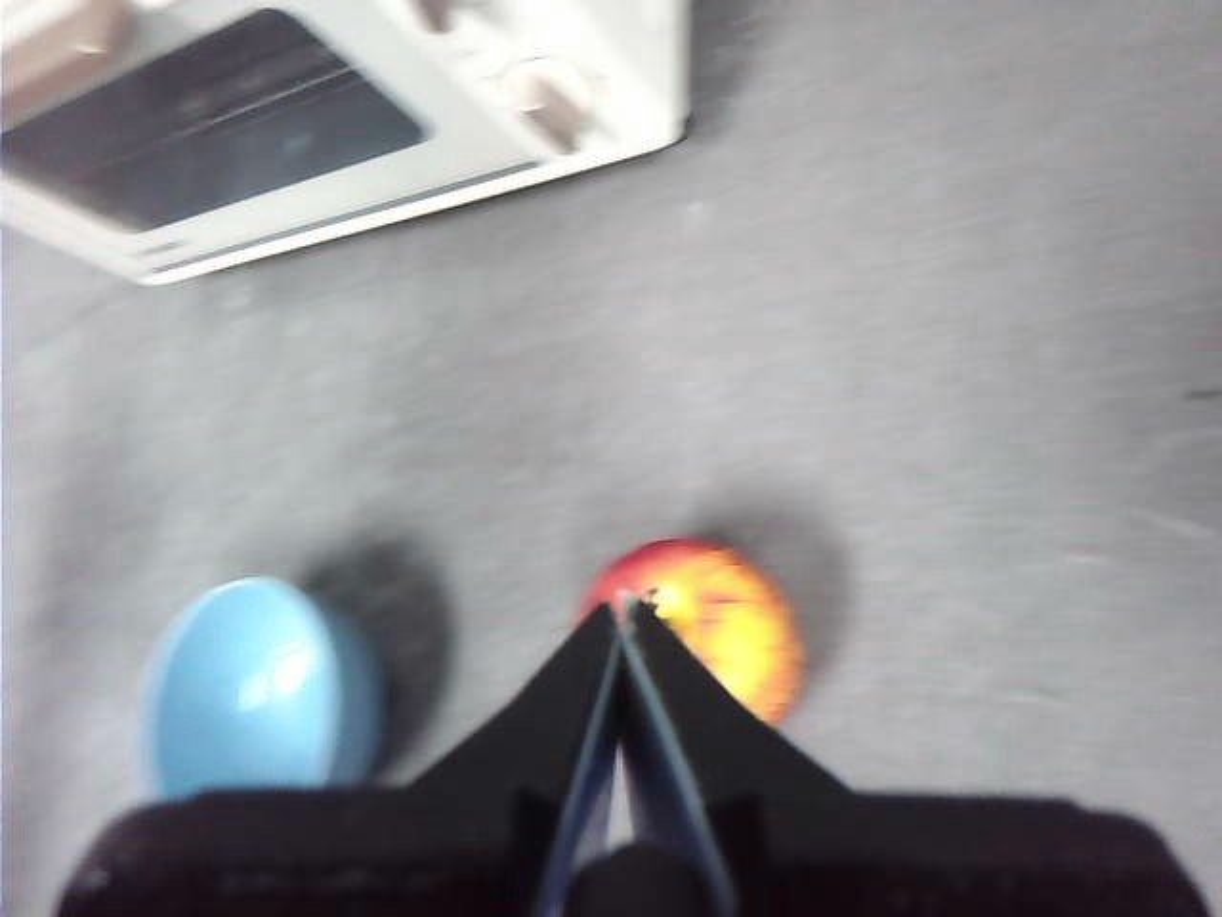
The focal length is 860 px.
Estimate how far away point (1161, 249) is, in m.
0.299
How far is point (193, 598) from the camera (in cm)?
49.6
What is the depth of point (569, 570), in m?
0.380
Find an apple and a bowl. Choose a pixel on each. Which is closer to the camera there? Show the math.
Apple: pixel (711, 619), depth: about 27.7 cm
Bowl: pixel (258, 690), depth: about 43.2 cm
Compare the depths: 27.7 < 43.2
Answer: apple
